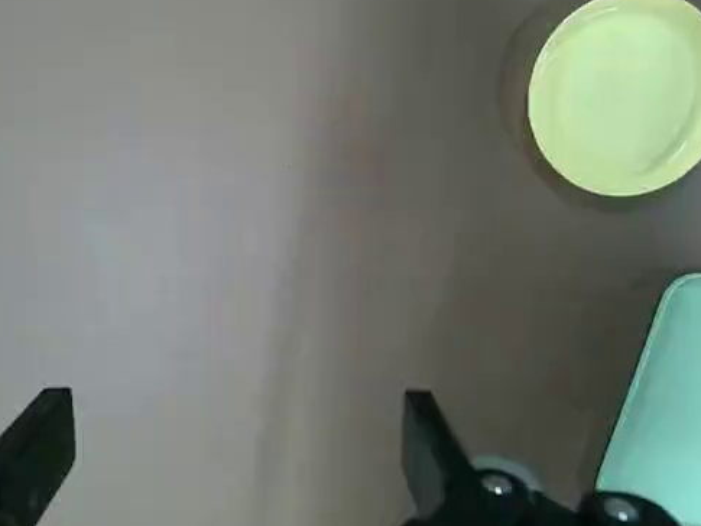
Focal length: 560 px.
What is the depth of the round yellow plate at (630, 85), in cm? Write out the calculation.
True size ≈ 18.5 cm
Opposite edges: (561, 24), (698, 161)
Size in pixels = √((698 - 561)² + (161 - 24)²) = 194 px
Depth = focal length · true size / size in pixels = 560 · 18.5 / 194 = 53.4 cm
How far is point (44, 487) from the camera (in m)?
0.123
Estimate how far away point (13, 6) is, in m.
0.516
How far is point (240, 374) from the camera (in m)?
0.566
